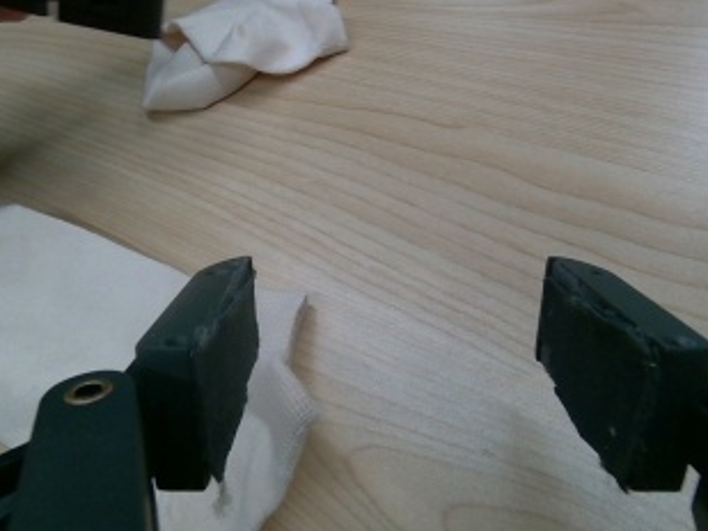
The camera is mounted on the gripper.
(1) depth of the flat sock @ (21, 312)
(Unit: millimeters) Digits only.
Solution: 185
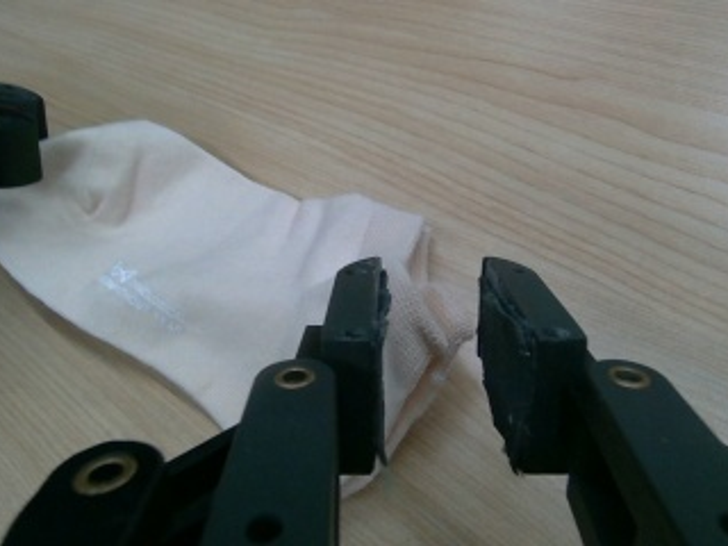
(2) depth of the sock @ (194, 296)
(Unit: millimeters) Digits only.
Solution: 168
